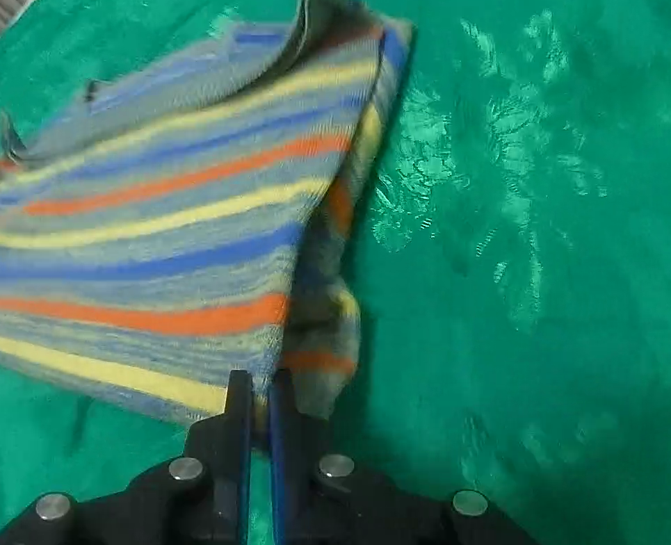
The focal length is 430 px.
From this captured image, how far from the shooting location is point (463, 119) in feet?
0.627

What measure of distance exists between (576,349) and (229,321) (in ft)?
0.432

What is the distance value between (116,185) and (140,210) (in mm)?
45

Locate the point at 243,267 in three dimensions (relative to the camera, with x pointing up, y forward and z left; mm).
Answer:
(2, 171, 37)

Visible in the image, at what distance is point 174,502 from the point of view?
0.218 feet

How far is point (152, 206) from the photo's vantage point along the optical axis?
0.220 m

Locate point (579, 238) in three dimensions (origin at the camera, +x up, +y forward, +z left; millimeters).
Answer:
(13, 153, -99)

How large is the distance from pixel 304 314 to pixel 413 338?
0.043m

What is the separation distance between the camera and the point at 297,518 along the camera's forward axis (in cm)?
7.0

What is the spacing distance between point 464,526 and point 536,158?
157 millimetres

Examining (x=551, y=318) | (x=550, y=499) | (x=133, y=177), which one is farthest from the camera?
(x=133, y=177)

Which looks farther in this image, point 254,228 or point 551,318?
point 254,228

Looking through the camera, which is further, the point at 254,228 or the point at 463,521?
the point at 254,228

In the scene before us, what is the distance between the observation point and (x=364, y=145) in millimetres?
193

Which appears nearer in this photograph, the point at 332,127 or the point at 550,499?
the point at 550,499

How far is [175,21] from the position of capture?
35.7 cm

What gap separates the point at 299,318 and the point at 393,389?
0.045m

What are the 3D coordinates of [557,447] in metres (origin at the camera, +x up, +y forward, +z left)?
(-0.060, 0.129, -0.081)

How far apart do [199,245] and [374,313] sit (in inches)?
3.32

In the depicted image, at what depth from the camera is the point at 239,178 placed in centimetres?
20.4

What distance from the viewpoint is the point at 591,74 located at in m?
0.174

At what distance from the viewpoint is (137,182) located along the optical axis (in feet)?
0.782

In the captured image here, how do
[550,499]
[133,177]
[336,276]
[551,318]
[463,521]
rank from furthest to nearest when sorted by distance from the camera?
[133,177], [336,276], [551,318], [550,499], [463,521]
